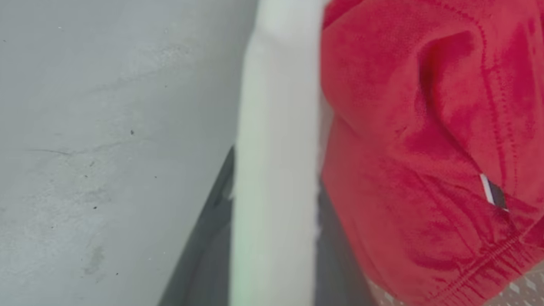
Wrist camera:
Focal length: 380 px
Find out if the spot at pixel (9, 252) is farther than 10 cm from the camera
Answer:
yes
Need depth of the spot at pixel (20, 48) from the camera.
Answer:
19.6 cm
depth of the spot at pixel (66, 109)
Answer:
20.4 cm
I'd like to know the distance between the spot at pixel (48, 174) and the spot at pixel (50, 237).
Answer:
3.9 cm
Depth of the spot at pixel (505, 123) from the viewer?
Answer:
15.9 cm
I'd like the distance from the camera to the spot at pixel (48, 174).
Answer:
21.3 cm
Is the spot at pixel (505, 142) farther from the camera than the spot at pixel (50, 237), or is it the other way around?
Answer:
the spot at pixel (50, 237)
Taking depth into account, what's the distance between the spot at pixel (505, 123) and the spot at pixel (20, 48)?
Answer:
24.0 cm
